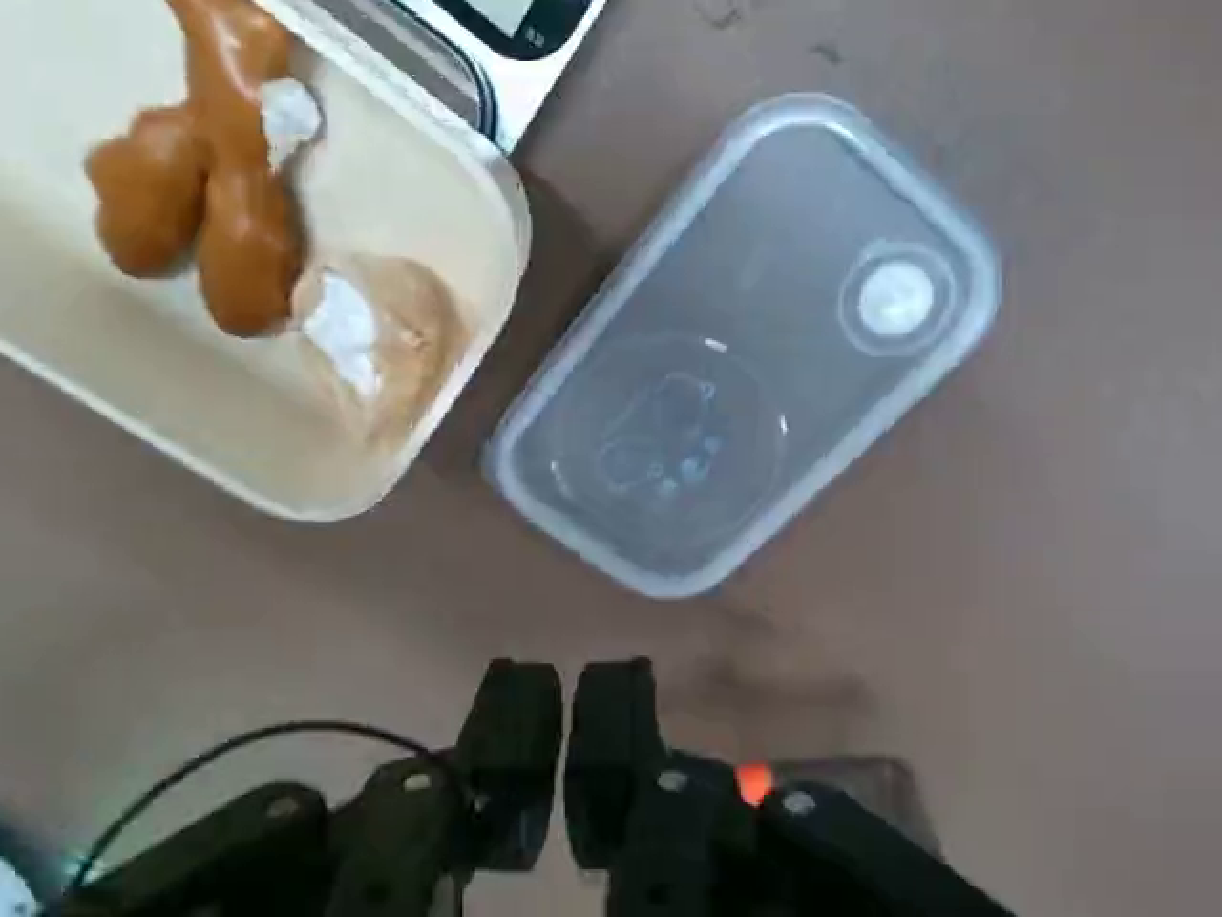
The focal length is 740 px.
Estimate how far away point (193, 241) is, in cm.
22.2
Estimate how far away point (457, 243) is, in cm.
21.8
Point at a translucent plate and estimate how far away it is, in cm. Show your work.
Position in the image: (747, 342)
Opposite edges: (579, 555), (914, 163)
Size in the image = sqrt((914 - 579)**2 + (555 - 163)**2) = 516 px
True size ~ 19.5 cm
Distance = focal length * true size / size in the image = 740 * 19.5 / 516 = 28.0 cm
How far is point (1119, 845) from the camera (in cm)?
37.4
